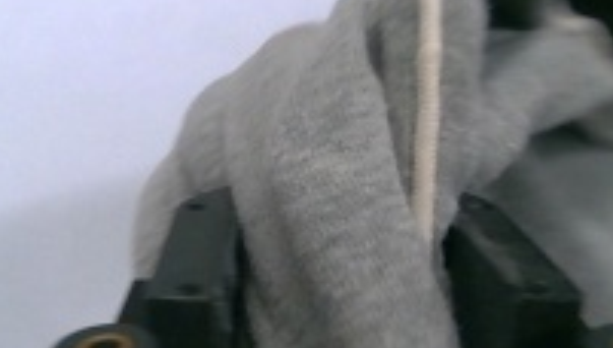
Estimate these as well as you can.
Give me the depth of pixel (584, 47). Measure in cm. 11 cm
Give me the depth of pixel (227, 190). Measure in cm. 12 cm
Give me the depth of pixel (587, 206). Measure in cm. 14 cm
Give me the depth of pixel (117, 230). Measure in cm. 23 cm
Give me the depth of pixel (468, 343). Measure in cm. 9 cm
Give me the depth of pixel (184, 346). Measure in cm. 8 cm
